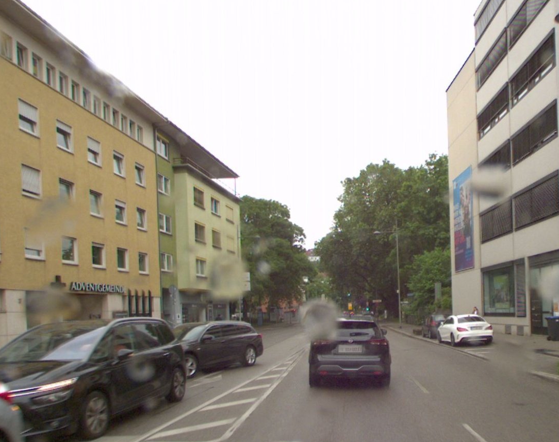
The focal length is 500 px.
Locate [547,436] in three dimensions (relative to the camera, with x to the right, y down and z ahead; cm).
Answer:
(382, 297, 626)

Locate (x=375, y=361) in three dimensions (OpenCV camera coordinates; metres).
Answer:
(1.99, 2.83, 9.76)

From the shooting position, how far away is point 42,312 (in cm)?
2613

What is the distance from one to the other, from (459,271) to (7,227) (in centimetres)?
2736

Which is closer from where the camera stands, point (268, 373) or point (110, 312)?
point (268, 373)

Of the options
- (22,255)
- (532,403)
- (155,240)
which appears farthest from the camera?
(155,240)

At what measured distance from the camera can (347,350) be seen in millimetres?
9848

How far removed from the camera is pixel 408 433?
661cm

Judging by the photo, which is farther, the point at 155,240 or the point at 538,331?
the point at 155,240

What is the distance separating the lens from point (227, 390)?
11.0m

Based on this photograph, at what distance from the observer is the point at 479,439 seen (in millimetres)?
6190

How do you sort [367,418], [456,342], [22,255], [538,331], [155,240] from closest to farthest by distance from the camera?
1. [367,418]
2. [456,342]
3. [538,331]
4. [22,255]
5. [155,240]

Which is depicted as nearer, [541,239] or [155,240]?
[541,239]

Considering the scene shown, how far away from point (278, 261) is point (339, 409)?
54.0 meters

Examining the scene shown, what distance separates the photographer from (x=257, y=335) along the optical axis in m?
16.0

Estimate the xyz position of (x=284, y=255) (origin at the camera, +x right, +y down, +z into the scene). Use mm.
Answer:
(982, 4358, 63496)

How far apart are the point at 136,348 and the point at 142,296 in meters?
26.9

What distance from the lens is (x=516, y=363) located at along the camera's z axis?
14.1 meters

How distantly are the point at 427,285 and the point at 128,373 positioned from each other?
42.4 m

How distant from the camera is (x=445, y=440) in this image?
6106mm

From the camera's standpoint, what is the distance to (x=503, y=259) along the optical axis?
2719 centimetres

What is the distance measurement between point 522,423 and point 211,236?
128ft

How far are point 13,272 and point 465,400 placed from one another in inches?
851
